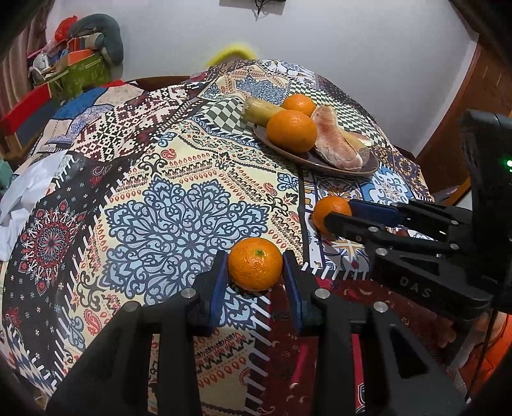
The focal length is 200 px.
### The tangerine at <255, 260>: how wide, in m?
Around 0.031 metres across.

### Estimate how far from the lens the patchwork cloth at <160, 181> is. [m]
Its depth is about 0.158 metres.

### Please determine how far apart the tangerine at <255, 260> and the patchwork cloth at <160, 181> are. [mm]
112 millimetres

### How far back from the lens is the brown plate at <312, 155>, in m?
Maybe 0.249 metres.

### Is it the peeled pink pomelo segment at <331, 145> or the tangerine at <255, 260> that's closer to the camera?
The tangerine is closer to the camera.

